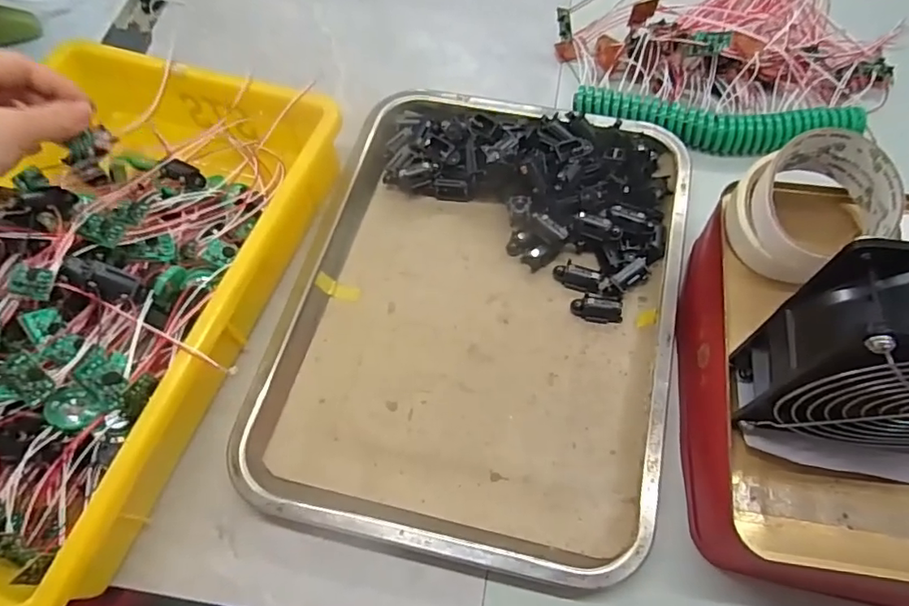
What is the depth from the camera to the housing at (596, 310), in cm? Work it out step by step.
Edges: (570, 304), (622, 313)
Physical size across the view ≈ 3.7 cm
Apparent size = √((622 − 570)² + (313 − 304)²) = 53 px
Focal length ≈ 540 px
Distance = focal length × physical size / apparent size = 540 × 3.7 / 53 = 37.7 cm
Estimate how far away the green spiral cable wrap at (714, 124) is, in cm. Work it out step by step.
Edges: (571, 108), (865, 132)
Physical size across the view ≈ 24.2 cm
Apparent size = √((865 − 571)² + (132 − 108)²) = 295 px
Distance = focal length × physical size / apparent size = 540 × 24.2 / 295 = 44.3 cm
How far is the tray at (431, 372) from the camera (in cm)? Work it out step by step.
Edges: (503, 100), (431, 557)
Physical size across the view ≈ 32.5 cm
Apparent size = √((503 − 431)² + (557 − 100)²) = 463 px
Distance = focal length × physical size / apparent size = 540 × 32.5 / 463 = 37.9 cm
